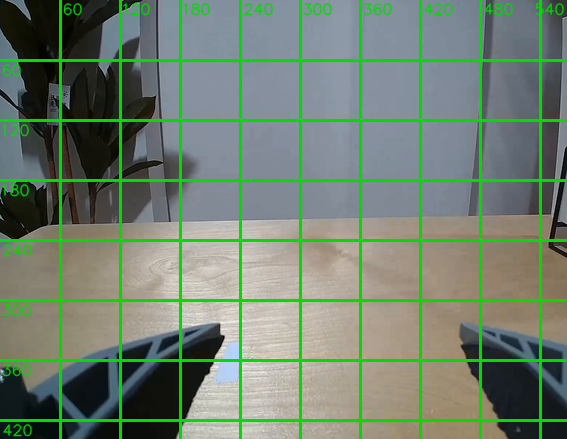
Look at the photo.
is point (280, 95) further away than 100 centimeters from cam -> yes
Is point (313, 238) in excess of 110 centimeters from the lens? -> no
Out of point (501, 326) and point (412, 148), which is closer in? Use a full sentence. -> Of point (412, 148) and point (501, 326), the one nearer the lens is point (501, 326).
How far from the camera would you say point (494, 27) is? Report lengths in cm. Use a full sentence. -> Point (494, 27) lies at roughly 141.6 centimeters from the camera.
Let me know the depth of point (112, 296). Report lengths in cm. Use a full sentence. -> The z-distance from the camera to point (112, 296) is 34.6 centimeters.
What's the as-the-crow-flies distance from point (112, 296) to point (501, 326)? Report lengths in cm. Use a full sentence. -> distance from point (112, 296) to point (501, 326) is roughly 35.0 centimeters
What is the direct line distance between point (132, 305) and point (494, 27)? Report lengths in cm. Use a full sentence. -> A string stretched from point (132, 305) to point (494, 27) would measure 180.1 centimeters.
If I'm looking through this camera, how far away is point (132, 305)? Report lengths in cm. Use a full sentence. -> In this image, the depth of point (132, 305) is roughly 33.0 centimeters.
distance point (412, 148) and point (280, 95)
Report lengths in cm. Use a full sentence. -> The distance of point (412, 148) from point (280, 95) is about 58.6 centimeters.
